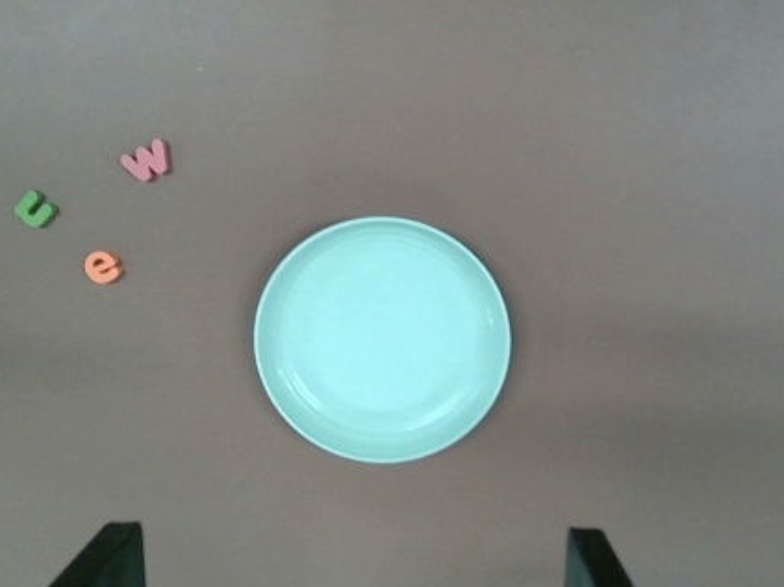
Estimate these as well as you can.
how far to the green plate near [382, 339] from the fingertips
About 16.1 in from the green plate near [382, 339].
